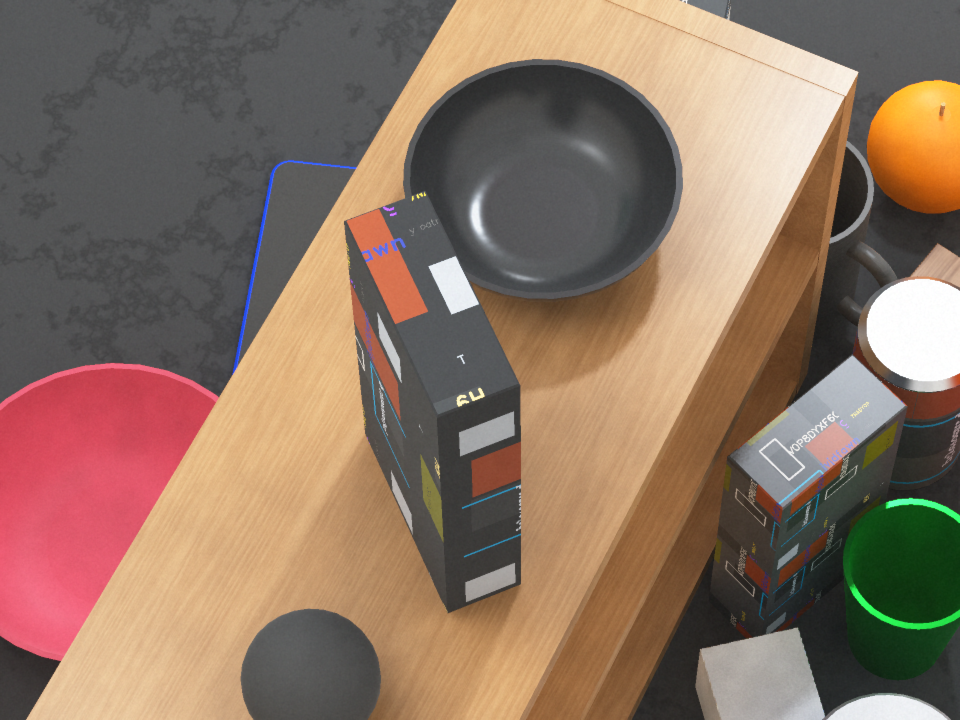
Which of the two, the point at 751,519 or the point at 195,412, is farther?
the point at 195,412

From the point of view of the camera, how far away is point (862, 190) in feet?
5.45

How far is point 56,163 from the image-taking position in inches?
70.05

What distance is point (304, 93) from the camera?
1799 mm

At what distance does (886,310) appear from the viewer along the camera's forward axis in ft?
5.21

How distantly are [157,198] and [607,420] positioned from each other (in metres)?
0.48

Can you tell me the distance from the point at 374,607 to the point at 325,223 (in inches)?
7.41

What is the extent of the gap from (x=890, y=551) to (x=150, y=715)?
0.46 metres

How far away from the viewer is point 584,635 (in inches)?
57.98

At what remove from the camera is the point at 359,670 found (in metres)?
1.26

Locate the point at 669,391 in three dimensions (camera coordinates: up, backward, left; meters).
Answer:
(-0.014, -1.373, -0.082)

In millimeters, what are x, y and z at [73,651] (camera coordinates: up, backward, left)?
(-122, -1319, 169)

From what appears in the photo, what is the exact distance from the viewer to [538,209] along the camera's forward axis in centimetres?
141.2

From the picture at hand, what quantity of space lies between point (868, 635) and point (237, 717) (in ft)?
1.32

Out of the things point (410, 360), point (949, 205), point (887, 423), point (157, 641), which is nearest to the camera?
point (410, 360)

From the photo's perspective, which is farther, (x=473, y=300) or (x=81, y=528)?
(x=81, y=528)

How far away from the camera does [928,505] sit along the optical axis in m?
1.57

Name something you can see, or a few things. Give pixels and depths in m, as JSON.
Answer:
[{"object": "cup", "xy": [903, 586], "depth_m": 1.638}, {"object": "box", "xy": [437, 400], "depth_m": 1.167}]
